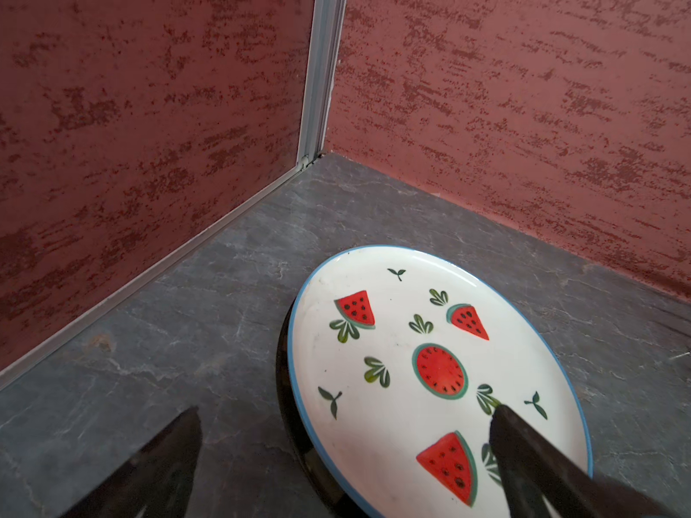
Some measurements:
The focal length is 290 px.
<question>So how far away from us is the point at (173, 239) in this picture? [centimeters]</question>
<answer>approximately 32.8 cm</answer>
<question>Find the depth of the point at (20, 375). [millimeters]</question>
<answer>approximately 176 mm</answer>
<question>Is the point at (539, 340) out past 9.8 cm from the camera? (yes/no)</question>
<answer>yes</answer>
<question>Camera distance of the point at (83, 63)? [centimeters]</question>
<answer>approximately 18.8 cm</answer>
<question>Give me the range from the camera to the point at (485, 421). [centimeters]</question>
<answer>approximately 18.8 cm</answer>
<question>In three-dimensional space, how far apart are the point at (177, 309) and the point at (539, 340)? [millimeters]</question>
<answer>approximately 291 mm</answer>
